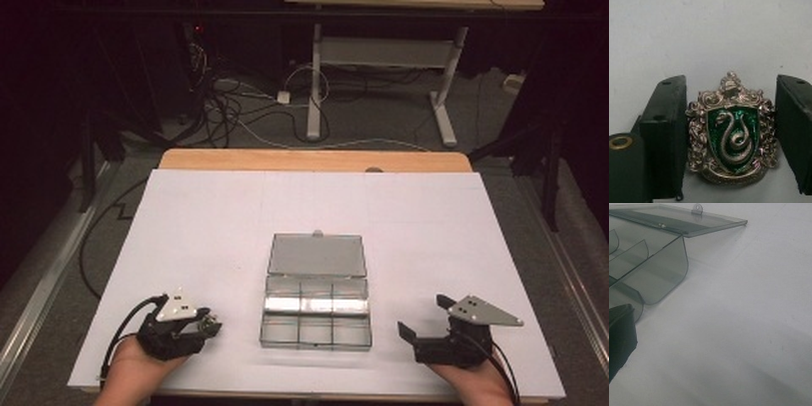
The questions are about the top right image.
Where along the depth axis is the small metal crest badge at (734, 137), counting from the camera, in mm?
It's 89 millimeters away.

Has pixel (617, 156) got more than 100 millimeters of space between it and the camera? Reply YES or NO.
NO

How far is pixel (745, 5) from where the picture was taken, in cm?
Depth: 13.4 centimeters.

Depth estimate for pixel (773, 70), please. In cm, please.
Looks like 11.9 centimeters.

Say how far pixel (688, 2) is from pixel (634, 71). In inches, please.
1.7 inches

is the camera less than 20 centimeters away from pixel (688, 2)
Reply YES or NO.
YES

